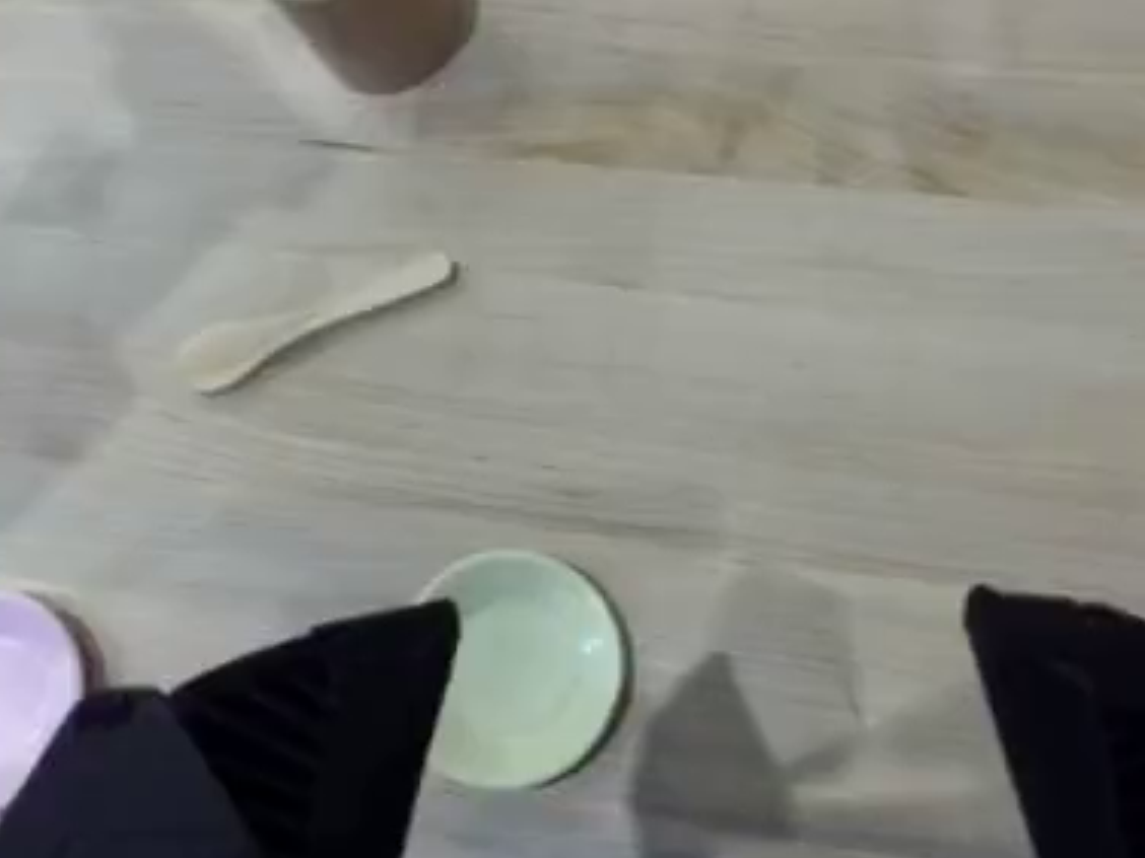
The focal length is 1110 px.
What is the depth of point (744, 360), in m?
0.390
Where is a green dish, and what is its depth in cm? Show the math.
Pixel: (525, 670)
Opposite edges: (519, 551), (537, 787)
Size in the image = sqrt((537 - 519)^2 + (787 - 551)^2) = 237 px
Real size ≈ 7.9 cm
Depth = focal length * real size / size in the image = 1110 * 7.9 / 237 = 37.0 cm
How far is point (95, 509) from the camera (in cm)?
41.4
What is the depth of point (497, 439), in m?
0.398
